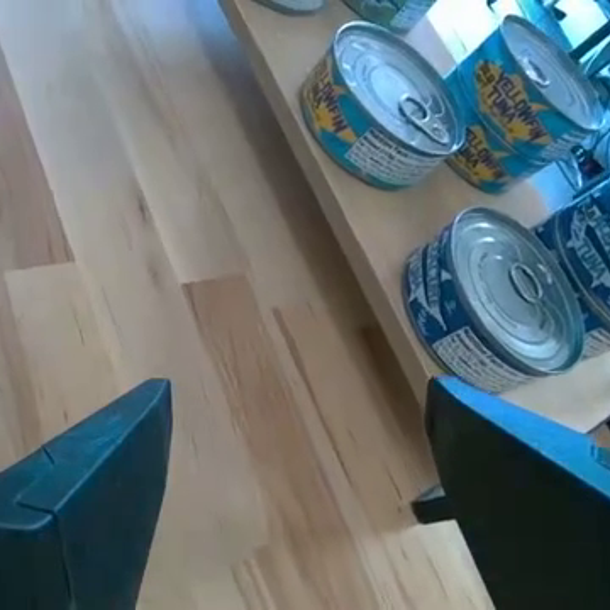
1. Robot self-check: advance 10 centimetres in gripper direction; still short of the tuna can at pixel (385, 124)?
yep
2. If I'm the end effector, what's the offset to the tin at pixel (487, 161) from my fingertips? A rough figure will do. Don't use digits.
thirteen centimetres to the right / two centimetres up / twenty-four centimetres forward
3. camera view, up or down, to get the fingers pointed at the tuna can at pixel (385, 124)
up
